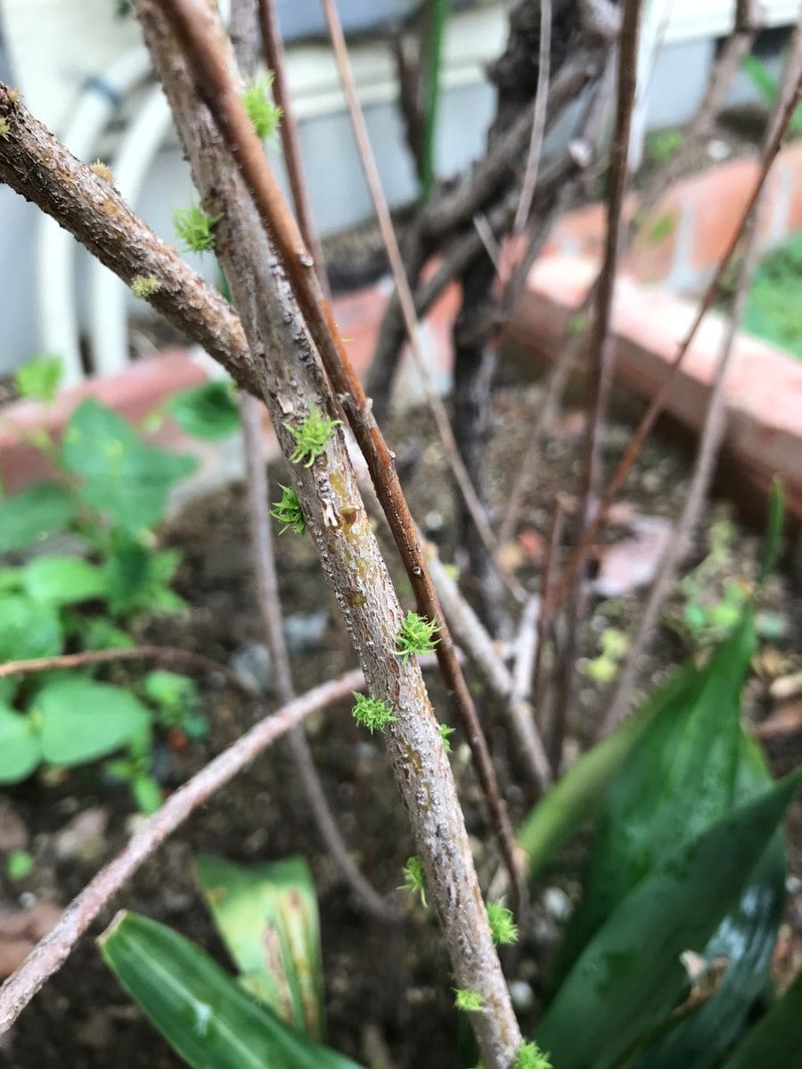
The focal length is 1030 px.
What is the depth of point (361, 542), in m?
0.196
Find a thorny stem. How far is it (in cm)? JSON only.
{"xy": [331, 486], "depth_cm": 19.0}
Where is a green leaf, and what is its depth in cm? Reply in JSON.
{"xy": [664, 791], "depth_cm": 33.3}
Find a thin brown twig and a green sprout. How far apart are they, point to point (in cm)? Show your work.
Thin brown twig: pixel (282, 656), depth ≈ 39.0 cm
Green sprout: pixel (262, 106), depth ≈ 17.0 cm
Gap across the image ≈ 11.9 cm
Depth gap = 39.0 − 17.0 = 22.0 cm
Distance = √(gap across the image² + depth gap²) = √(11.9² + 22.0²) = 25.0 cm
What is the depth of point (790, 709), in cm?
48.5
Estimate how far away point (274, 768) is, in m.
0.475
